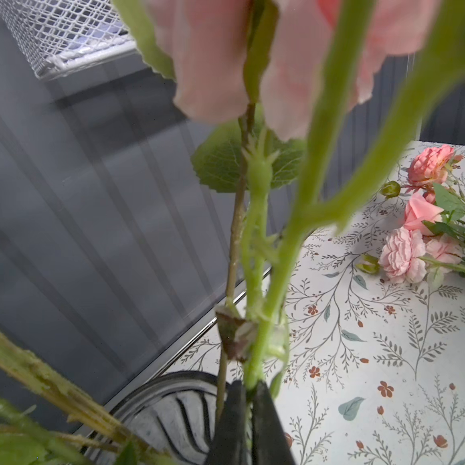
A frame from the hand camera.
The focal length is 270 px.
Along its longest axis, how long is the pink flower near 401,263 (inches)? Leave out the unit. 2.8
